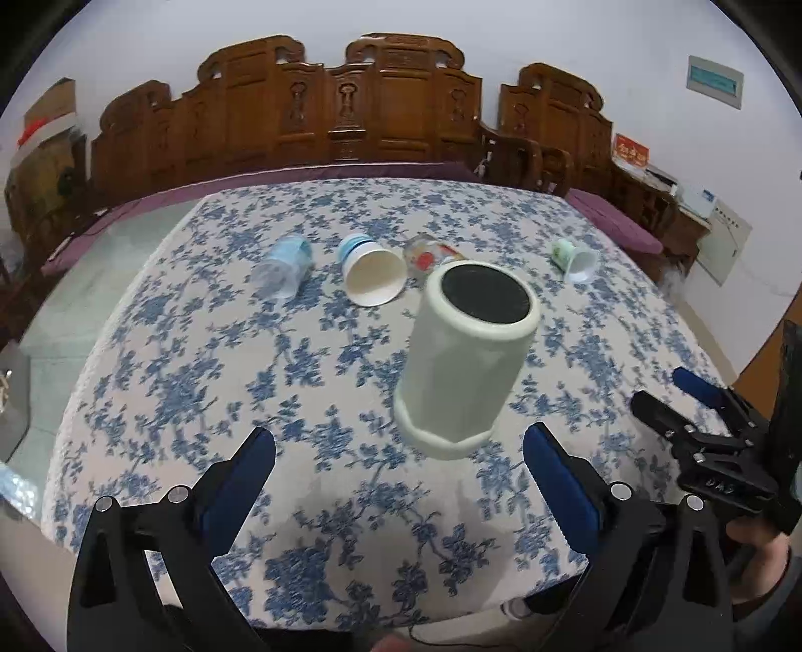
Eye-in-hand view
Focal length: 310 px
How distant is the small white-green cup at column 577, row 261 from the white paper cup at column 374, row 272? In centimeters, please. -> Around 31.7 cm
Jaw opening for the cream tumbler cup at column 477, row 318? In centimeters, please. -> Around 6.9 cm
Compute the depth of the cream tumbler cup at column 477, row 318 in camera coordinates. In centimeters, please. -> Around 15.2 cm
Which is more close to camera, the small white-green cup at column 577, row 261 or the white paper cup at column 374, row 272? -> The white paper cup
